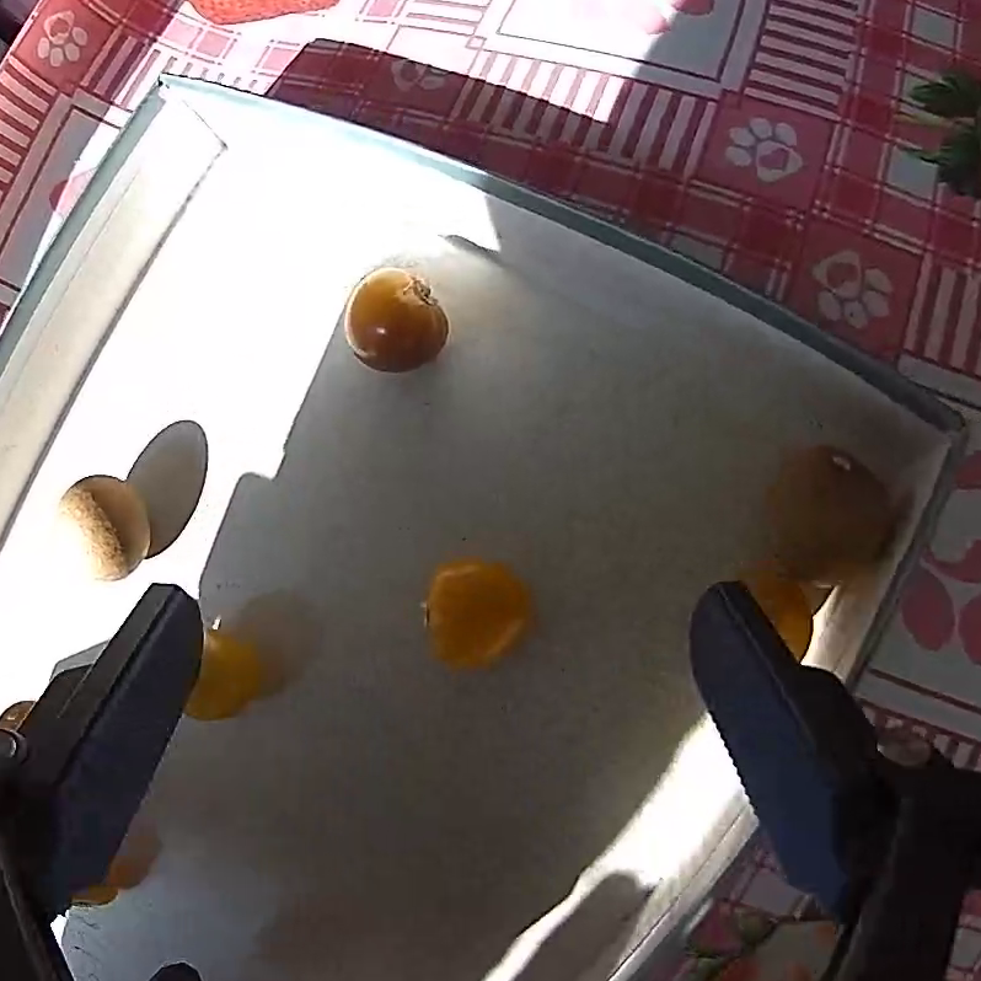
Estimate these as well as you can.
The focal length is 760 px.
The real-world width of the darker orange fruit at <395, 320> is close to 2 centimetres.
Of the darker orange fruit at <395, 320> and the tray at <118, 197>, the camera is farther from the tray.
